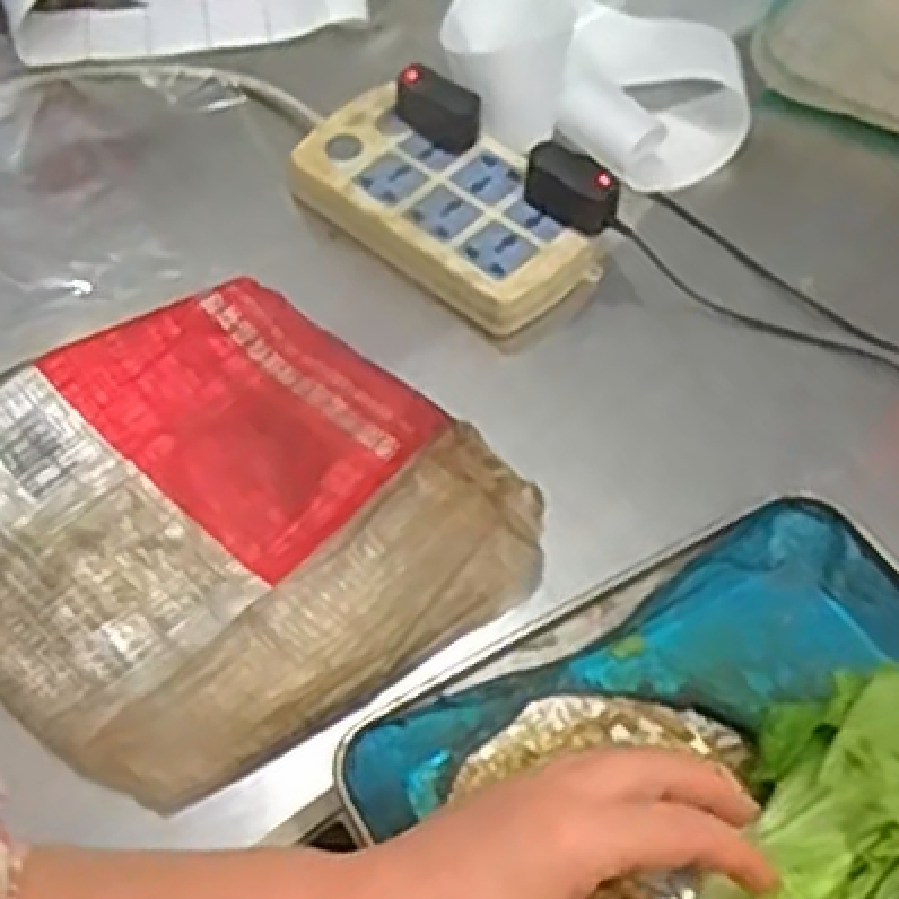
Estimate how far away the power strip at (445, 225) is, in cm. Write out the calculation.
Opposite edges: (324, 118), (573, 292)
Actual size ≈ 17.8 cm
Apparent size = √((573 - 324)² + (292 - 118)²) = 304 px
Focal length ≈ 1310 px
Distance from the camera = focal length × actual size / apparent size = 1310 × 17.8 / 304 = 76.7 cm
